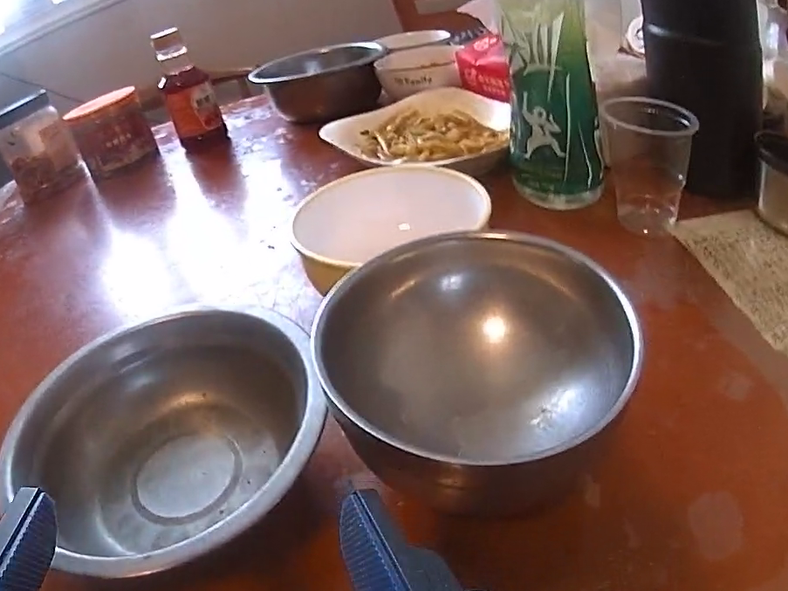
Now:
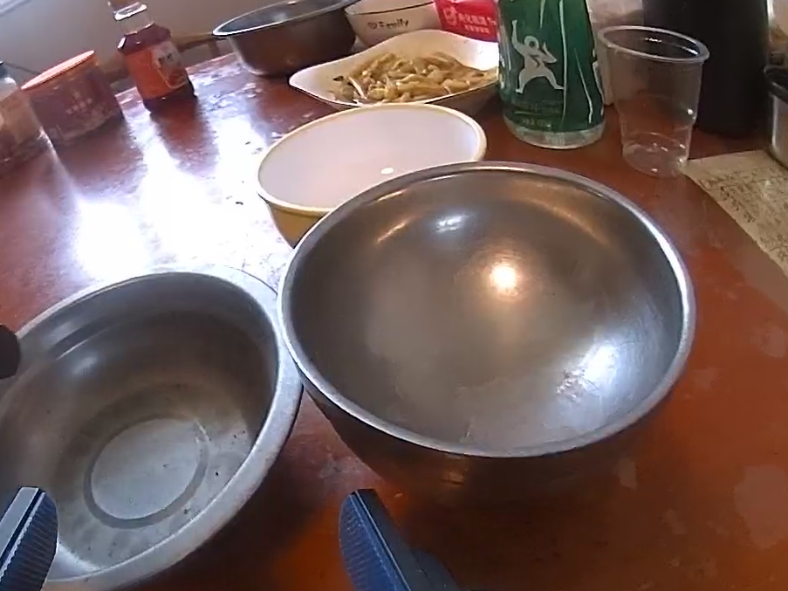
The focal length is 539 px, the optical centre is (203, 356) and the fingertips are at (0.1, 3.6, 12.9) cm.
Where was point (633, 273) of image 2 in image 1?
[599, 328]
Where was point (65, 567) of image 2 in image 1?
[113, 556]
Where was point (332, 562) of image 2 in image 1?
[339, 559]
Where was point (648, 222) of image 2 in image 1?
[617, 285]
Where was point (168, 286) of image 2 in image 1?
[213, 322]
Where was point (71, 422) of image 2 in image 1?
[122, 432]
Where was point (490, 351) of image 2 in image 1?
[481, 388]
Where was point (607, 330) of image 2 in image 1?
[577, 373]
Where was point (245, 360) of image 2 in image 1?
[276, 387]
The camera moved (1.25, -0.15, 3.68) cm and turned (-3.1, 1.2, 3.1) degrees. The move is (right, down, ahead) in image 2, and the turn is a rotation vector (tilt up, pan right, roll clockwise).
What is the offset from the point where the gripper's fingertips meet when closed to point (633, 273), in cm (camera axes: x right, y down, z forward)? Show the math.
In image 1: (599, 328)
Lens distortion: too large to triangulate
Depth by eye ≈ 11.8 cm
Right of the camera ≈ 12.4 cm
Down from the camera ≈ -2.4 cm
From the fingertips = (right, down, depth) - fingertips = (12.4, -2.4, 11.8) - (0.1, 3.6, 12.9) = (12.3, -6.0, -1.1) cm
Between the fingers? no
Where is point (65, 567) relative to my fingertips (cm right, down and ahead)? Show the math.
In image 1: (113, 556)
Lens distortion: too large to triangulate
Depth by eye ≈ 17.8 cm
Right of the camera ≈ -4.9 cm
Down from the camera ≈ 7.6 cm
From the fingertips = (right, down, depth) - fingertips = (-4.9, 7.6, 17.8) - (0.1, 3.6, 12.9) = (-5.0, 4.0, 4.9) cm
Between the fingers? no
